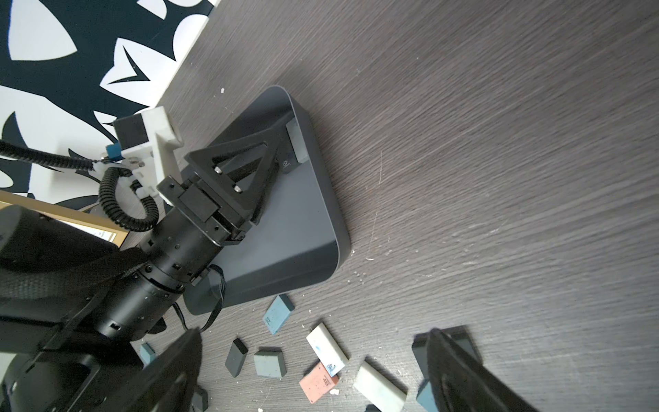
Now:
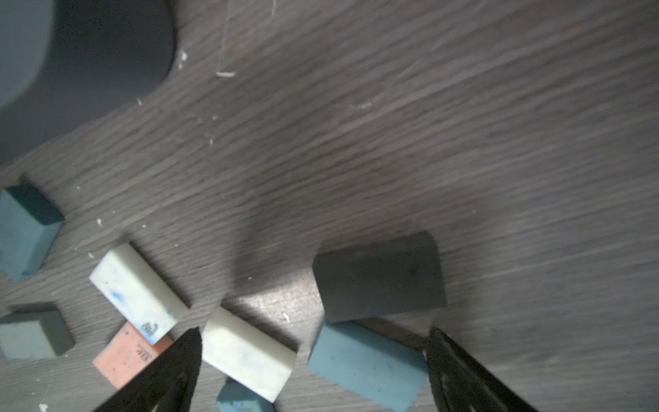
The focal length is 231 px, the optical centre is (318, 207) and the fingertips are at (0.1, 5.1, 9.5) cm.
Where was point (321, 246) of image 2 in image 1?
[415, 335]
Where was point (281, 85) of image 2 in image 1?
[392, 265]
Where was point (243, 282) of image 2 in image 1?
[376, 349]
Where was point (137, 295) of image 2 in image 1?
[326, 349]
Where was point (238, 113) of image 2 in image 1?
[374, 273]
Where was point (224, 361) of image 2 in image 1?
[368, 393]
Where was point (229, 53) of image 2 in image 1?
[371, 252]
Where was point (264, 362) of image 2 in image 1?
[389, 395]
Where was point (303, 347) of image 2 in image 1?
[409, 392]
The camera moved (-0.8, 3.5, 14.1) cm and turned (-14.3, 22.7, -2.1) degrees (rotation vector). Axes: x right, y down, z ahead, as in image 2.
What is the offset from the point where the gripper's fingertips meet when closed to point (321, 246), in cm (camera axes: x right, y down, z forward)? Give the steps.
In image 1: (415, 335)
Lens distortion: small, but non-square pixels can throw off triangulation
Depth by eye: about 9.5 cm
Right of the camera = (x - centre x) * depth / focal length = (321 - 318) * 9.5 / 231 = 0.1 cm
Down from the camera = (y - centre y) * depth / focal length = (246 - 207) * 9.5 / 231 = 1.6 cm
Offset = (right, down, depth) - fingertips = (0.1, 1.6, 9.5) - (0.1, 5.1, 9.5) = (0.0, -3.5, 0.0) cm
Would the fingertips close on that exact spot? no
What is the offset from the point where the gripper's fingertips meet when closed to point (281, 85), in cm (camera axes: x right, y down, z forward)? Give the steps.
In image 1: (392, 265)
Lens distortion: small, but non-square pixels can throw off triangulation
Depth by eye: about 8.2 cm
Right of the camera: about -1.3 cm
Down from the camera: about -4.1 cm
Offset = (right, down, depth) - fingertips = (-1.3, -4.1, 8.2) - (0.1, 5.1, 9.5) = (-1.4, -9.2, -1.3) cm
Would the fingertips close on that exact spot? no
